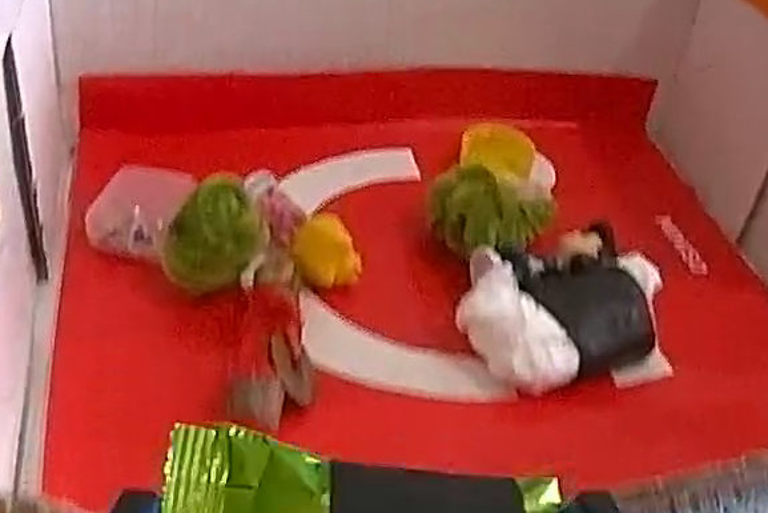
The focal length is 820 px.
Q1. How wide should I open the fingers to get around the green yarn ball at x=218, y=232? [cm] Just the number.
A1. 2.7

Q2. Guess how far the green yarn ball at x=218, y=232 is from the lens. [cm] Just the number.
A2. 24.4

